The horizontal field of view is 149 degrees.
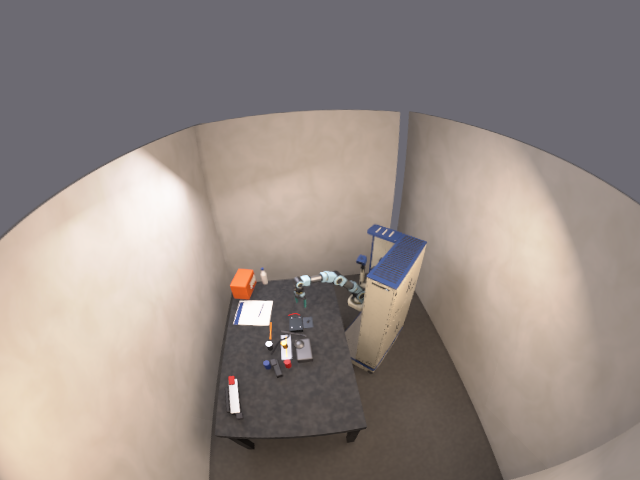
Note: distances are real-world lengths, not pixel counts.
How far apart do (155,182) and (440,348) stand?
3628 mm

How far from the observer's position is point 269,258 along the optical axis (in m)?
3.639

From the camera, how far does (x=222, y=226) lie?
3.250 metres

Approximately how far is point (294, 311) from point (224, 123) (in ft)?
7.431

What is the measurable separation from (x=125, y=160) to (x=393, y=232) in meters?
2.379

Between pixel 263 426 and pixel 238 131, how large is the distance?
295.1 centimetres

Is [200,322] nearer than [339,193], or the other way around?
[200,322]

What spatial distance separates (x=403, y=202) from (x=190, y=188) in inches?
122.85

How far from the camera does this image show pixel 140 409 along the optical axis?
3.330ft

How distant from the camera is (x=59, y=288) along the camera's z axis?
0.661 metres

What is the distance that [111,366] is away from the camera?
90.7 cm

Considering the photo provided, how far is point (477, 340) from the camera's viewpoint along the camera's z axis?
2.055 metres

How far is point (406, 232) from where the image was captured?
380.3 cm

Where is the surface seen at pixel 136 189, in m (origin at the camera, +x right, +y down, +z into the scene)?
(-1.342, -0.369, 1.413)

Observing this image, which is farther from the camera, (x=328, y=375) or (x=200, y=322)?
(x=200, y=322)

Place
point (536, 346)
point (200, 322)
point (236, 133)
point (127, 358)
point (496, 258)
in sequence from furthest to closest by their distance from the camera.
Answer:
point (236, 133) > point (200, 322) > point (496, 258) > point (536, 346) > point (127, 358)

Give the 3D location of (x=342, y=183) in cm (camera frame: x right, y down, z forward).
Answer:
(29.4, -73.9, 313.3)

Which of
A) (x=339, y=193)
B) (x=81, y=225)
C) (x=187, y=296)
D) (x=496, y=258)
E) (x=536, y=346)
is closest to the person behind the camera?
(x=81, y=225)

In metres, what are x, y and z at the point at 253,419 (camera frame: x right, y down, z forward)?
(-0.483, 1.305, 1.400)

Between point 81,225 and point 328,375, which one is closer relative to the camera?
point 81,225

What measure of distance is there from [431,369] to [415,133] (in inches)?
122.55

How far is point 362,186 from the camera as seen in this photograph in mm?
3188

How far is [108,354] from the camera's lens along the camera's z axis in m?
0.914
